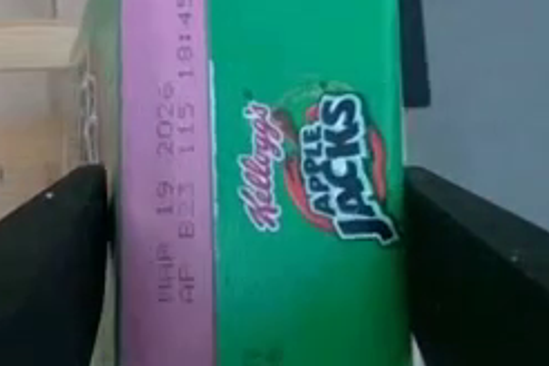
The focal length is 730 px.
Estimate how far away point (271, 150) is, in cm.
9.5
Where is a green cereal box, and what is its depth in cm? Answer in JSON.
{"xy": [237, 47], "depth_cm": 9.6}
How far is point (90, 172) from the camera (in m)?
0.10
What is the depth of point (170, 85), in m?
0.09
